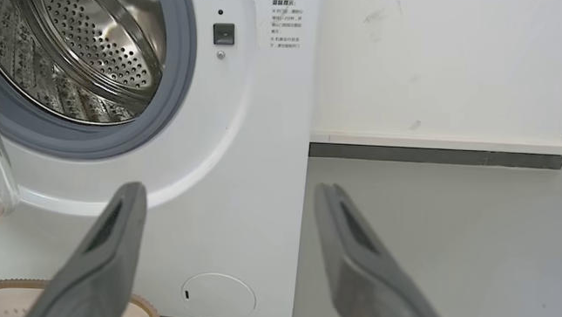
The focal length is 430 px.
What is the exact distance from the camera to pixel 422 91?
108.6 cm

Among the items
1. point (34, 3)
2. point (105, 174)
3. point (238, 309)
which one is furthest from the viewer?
point (34, 3)

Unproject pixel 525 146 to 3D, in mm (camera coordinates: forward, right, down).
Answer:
(1143, 597, -29)

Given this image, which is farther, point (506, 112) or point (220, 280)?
point (506, 112)

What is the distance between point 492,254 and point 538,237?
4.95 inches

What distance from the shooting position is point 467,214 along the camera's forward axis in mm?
1002

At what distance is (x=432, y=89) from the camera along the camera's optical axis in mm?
1084

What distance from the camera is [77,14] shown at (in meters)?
0.810

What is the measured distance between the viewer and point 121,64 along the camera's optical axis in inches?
33.80

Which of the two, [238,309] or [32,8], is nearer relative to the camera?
[238,309]

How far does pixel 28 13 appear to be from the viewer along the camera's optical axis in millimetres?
801

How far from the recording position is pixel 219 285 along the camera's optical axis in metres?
0.621

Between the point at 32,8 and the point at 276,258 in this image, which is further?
the point at 32,8

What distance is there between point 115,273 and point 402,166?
113.9 cm

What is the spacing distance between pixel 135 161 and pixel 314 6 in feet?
0.945

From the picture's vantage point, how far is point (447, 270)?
0.853m

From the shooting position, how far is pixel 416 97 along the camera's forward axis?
1094mm

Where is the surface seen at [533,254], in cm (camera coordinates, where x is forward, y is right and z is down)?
(90.2, 49.1, 18.9)

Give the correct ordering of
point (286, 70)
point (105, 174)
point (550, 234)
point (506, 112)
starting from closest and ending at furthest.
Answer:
point (286, 70)
point (105, 174)
point (550, 234)
point (506, 112)

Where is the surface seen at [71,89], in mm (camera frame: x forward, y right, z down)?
(833, -426, -142)

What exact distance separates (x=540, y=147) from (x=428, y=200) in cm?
34.1

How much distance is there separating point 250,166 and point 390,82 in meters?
0.665

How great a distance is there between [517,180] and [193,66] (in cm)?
94.9
